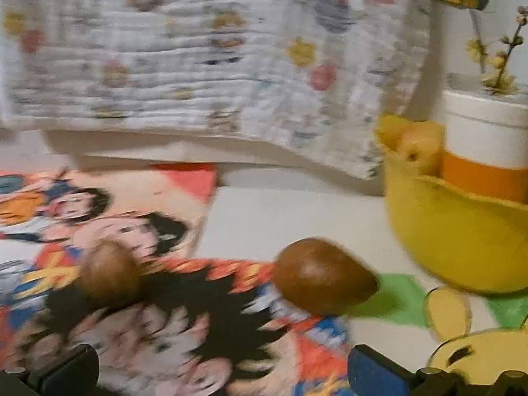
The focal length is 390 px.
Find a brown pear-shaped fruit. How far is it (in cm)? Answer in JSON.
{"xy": [320, 278], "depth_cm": 23.8}
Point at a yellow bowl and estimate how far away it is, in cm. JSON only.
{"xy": [483, 245], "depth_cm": 22.7}
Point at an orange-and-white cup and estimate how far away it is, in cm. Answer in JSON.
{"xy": [490, 131], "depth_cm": 21.9}
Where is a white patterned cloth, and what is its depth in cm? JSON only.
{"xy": [277, 24], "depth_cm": 31.3}
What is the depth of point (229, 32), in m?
0.328
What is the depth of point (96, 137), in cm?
41.5
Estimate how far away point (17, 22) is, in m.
0.310
